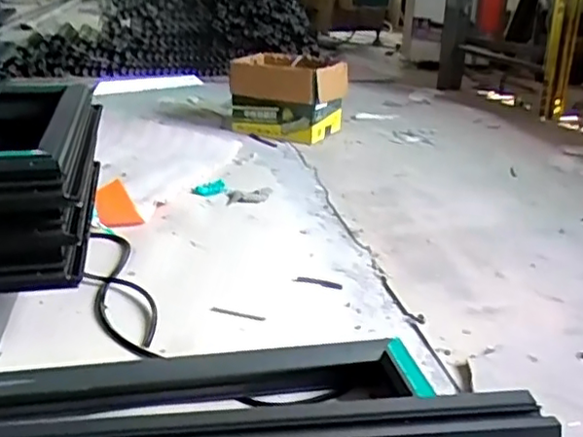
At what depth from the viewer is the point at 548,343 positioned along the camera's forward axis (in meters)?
1.020

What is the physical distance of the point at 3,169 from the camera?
0.850 m

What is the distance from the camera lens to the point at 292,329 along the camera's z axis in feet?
3.496

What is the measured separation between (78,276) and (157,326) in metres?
0.165

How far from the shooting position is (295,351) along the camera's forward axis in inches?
34.56

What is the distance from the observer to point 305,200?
167.7 cm

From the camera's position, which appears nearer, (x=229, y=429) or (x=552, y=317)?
(x=229, y=429)

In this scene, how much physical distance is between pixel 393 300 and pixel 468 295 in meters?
0.143

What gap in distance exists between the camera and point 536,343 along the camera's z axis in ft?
3.340

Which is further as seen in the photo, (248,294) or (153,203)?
(153,203)

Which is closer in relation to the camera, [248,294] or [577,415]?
[577,415]

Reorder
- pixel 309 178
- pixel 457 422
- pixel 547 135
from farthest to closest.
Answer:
pixel 547 135
pixel 309 178
pixel 457 422

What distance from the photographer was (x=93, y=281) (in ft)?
3.725

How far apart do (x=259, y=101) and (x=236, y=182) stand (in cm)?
48.3

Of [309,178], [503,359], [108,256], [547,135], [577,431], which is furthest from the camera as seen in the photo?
[547,135]

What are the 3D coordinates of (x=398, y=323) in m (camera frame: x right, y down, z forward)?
(0.183, 0.179, 1.096)

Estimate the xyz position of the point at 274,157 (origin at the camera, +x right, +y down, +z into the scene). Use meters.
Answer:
(-0.051, -0.189, 1.983)

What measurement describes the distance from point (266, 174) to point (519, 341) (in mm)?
954

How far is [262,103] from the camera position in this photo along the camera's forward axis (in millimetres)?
2117

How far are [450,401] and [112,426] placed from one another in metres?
0.381

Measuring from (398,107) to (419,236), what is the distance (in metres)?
1.390

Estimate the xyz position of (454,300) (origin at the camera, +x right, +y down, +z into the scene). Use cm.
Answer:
(29.8, 15.0, 117.5)

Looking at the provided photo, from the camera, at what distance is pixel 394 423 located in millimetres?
706
